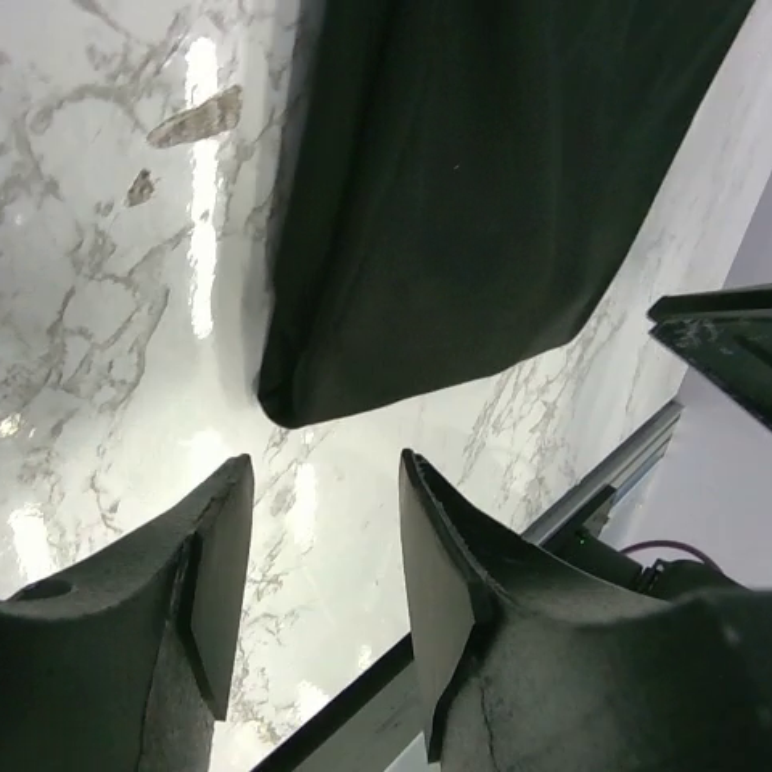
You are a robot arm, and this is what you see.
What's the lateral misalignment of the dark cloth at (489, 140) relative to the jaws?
Looks like 5.2 centimetres right.
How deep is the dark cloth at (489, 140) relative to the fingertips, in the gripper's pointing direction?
About 10.2 centimetres, forward only.
